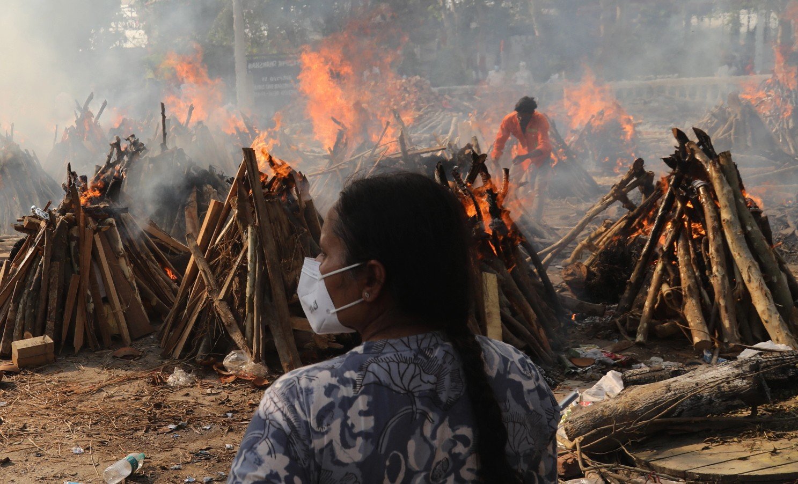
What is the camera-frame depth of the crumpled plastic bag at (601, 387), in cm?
453.5
